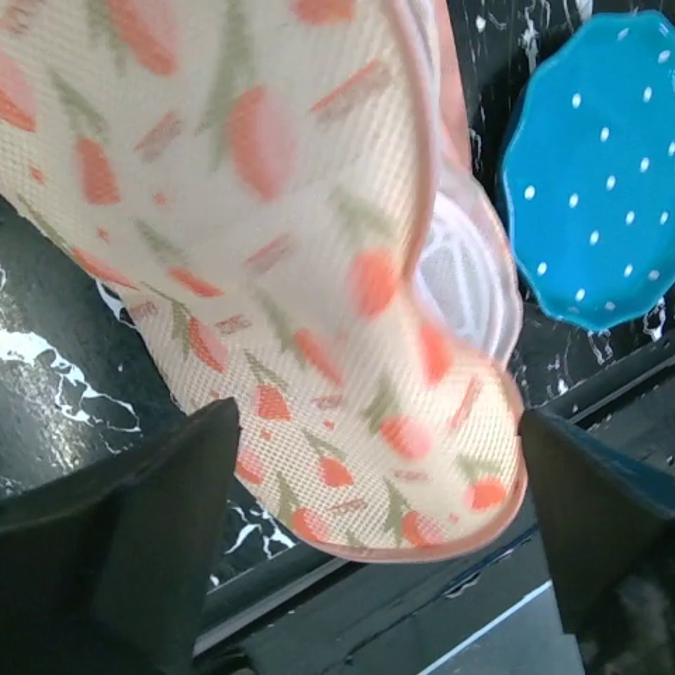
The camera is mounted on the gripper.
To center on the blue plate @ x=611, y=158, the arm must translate right.
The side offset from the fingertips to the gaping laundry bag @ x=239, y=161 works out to 4.2 centimetres to the left.
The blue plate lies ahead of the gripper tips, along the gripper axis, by 24.9 centimetres.
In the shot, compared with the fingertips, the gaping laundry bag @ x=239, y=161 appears higher.
